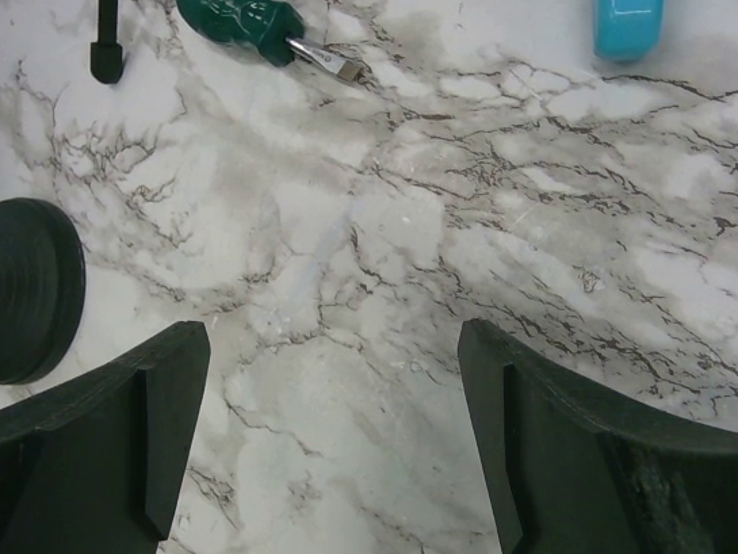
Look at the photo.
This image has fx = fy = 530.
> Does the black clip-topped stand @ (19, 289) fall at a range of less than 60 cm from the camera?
yes
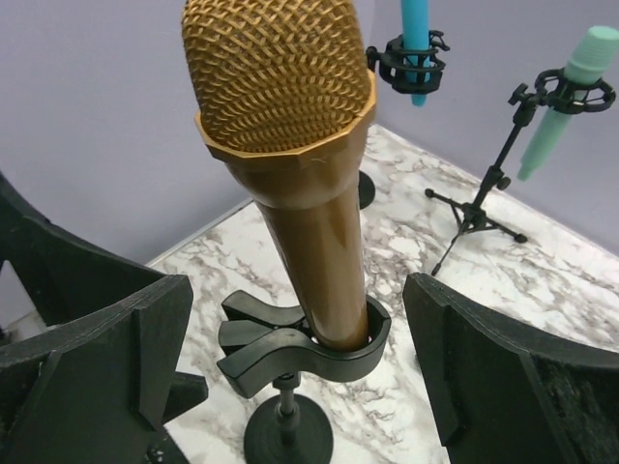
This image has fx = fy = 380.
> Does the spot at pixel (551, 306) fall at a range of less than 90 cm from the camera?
yes
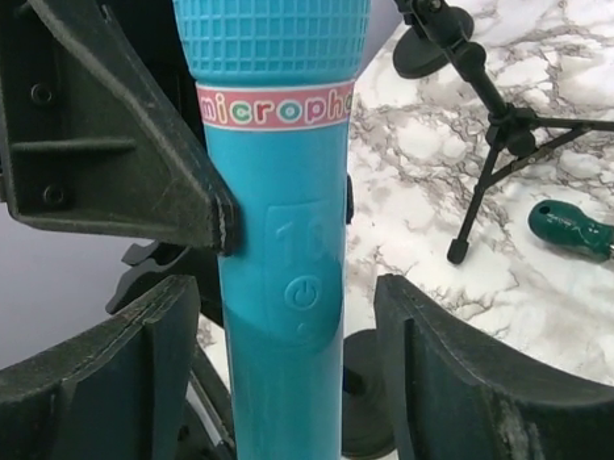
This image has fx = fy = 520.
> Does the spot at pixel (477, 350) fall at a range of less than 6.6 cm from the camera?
no
